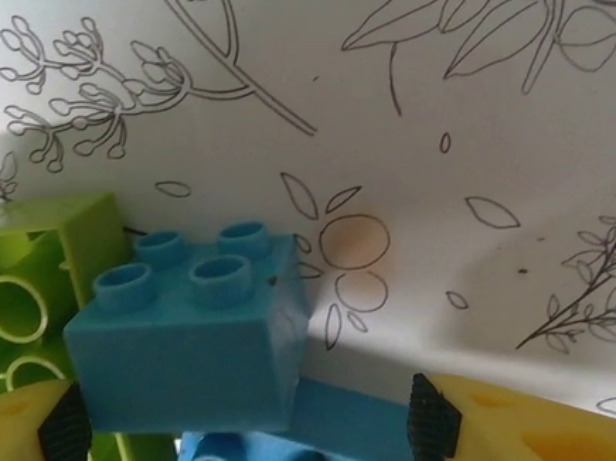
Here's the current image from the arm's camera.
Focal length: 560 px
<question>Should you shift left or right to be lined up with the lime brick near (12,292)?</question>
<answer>left</answer>
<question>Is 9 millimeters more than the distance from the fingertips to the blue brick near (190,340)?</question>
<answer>No.</answer>
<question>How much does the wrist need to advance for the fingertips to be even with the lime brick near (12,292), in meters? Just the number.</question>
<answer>0.015</answer>
